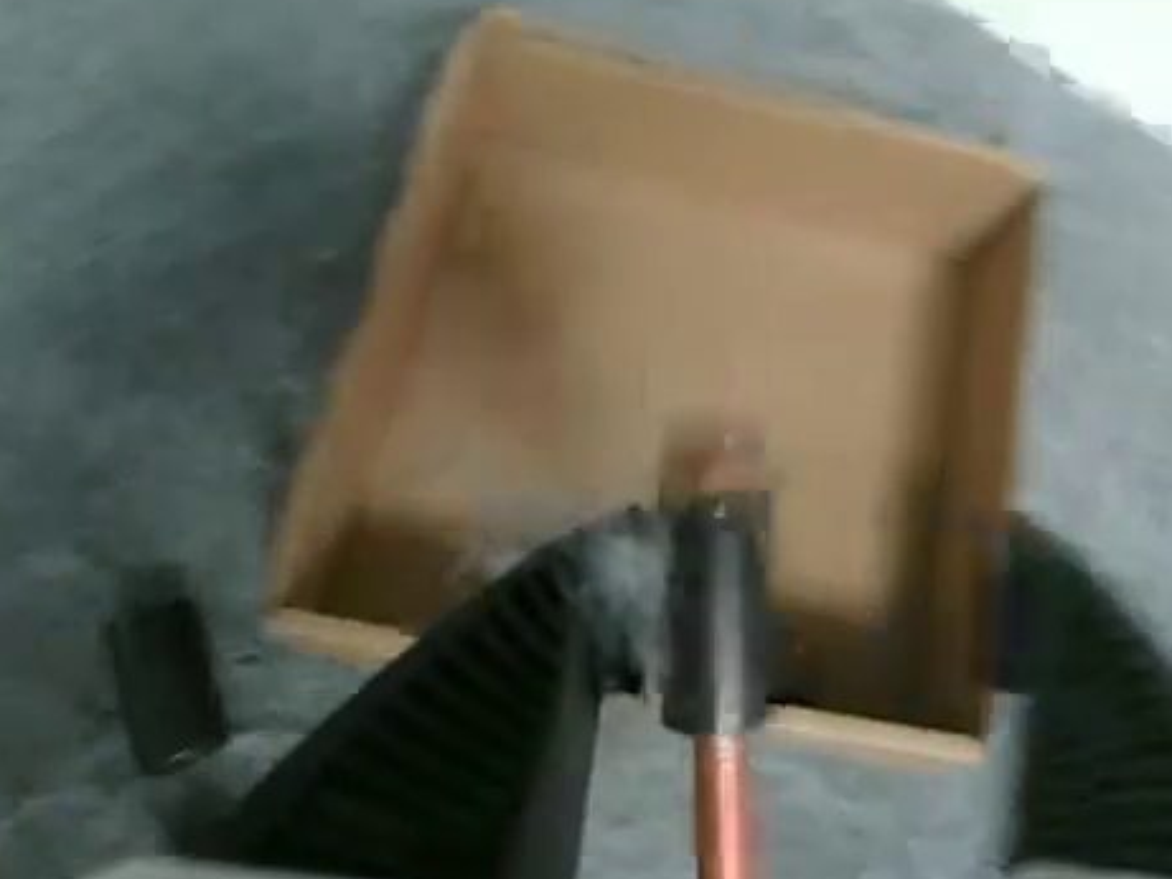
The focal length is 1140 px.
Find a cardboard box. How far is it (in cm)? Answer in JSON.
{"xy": [631, 245], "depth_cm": 32.7}
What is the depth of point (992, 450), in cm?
29.6
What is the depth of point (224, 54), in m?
0.326
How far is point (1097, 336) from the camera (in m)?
0.350
